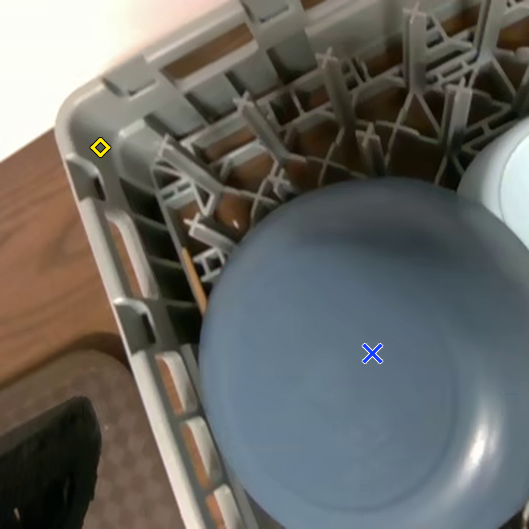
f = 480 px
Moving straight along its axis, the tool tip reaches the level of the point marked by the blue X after 10.3cm.
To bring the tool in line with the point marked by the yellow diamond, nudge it left.
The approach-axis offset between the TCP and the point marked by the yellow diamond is 23.9cm.
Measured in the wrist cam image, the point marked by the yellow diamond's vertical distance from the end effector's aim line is 1.1cm up.
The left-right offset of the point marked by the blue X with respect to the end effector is 2.0cm to the right.
